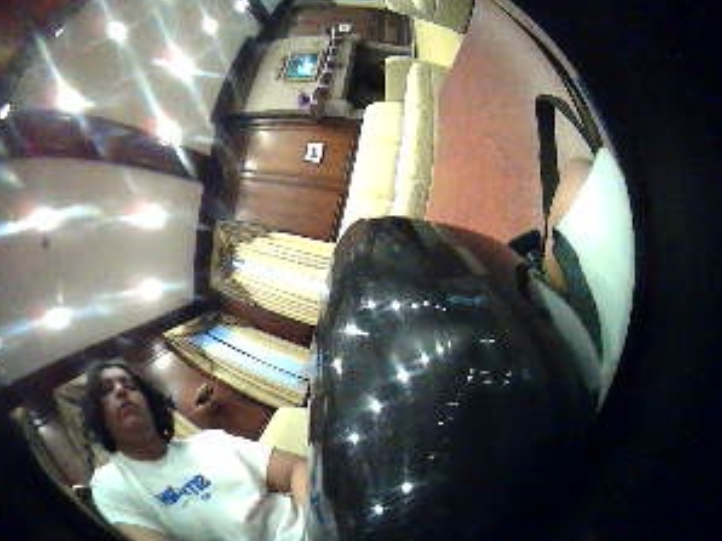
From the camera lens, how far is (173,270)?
2.496m

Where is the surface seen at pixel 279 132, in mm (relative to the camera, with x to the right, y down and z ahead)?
(-1376, -2620, 2714)

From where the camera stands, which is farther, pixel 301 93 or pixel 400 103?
pixel 301 93

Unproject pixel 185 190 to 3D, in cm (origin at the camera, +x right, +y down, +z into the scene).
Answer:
(-329.6, -156.9, 234.7)

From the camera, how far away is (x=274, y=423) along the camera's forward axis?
864 mm

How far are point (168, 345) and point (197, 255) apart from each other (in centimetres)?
210.6

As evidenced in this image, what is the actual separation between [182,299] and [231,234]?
1945 millimetres

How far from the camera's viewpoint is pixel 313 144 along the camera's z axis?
280.4 centimetres

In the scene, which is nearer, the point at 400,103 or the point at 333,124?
the point at 400,103

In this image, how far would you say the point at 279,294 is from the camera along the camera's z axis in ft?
11.357

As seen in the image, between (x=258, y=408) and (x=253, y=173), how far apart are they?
4.214 meters

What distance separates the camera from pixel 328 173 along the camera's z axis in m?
2.957

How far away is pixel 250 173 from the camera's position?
9.474 ft

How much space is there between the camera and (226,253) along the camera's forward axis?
3.211 metres

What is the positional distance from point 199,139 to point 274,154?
1.661 metres

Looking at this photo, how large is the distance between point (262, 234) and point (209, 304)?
2.366m

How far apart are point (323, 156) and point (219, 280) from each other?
3408 millimetres

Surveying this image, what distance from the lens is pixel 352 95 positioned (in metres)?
2.379

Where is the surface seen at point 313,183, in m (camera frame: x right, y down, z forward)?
(-0.771, -1.538, 2.994)

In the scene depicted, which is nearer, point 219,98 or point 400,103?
point 400,103

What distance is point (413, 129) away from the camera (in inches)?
41.92
